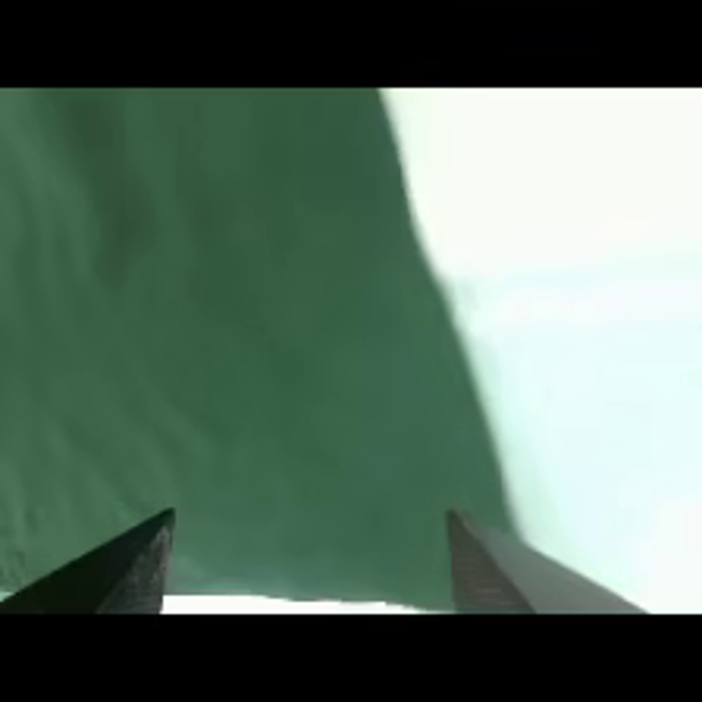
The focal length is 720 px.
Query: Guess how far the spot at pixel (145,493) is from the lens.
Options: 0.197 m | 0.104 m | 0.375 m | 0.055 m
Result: 0.375 m
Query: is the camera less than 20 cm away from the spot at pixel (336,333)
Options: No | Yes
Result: No
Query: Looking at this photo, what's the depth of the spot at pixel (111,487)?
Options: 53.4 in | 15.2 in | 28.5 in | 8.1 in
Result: 15.2 in
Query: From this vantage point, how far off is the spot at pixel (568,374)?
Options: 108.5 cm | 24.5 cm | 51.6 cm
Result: 24.5 cm
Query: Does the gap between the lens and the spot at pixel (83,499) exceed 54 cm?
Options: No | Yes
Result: No
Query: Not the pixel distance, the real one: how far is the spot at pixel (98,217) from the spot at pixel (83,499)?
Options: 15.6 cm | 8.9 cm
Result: 15.6 cm
